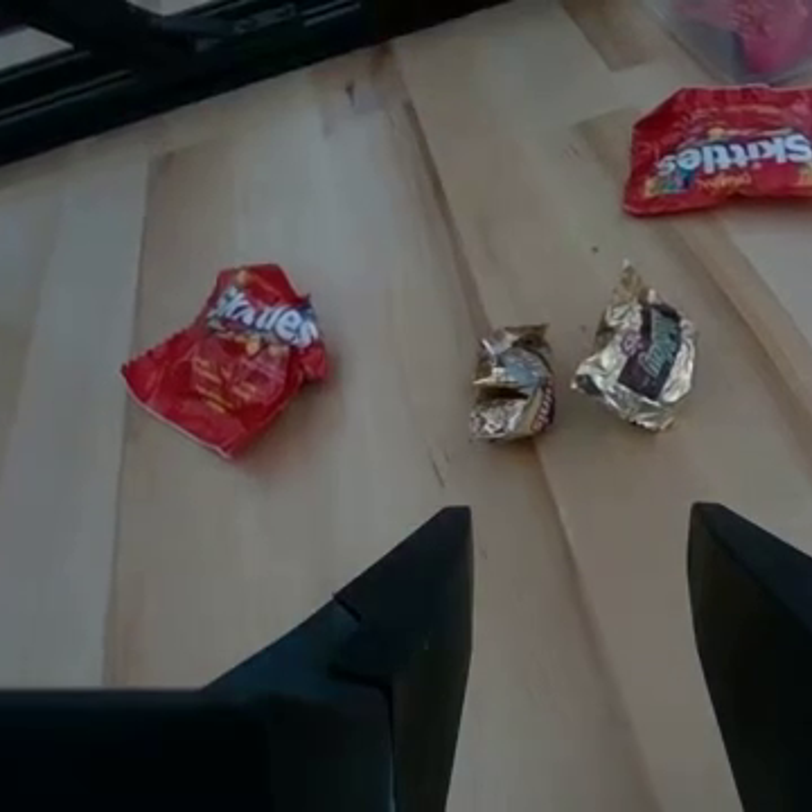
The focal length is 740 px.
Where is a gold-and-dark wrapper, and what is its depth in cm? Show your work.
Position in the image: (634, 373)
Edge pixels: (598, 328), (690, 371)
Size in pixels = sqrt((690 - 598)^2 + (371 - 328)^2) = 102 px
True size: about 3.0 cm
Distance from the camera = focal length * true size / size in pixels = 740 * 3.0 / 102 = 21.8 cm
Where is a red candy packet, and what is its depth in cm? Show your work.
Position in the image: (219, 380)
Edge pixels: (171, 423), (302, 295)
Size in pixels = sqrt((302 - 171)^2 + (423 - 295)^2) = 183 px
True size: about 6.4 cm
Distance from the camera = focal length * true size / size in pixels = 740 * 6.4 / 183 = 25.9 cm
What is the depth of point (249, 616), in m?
0.210
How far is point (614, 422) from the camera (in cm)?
22.5
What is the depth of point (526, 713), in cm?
18.0
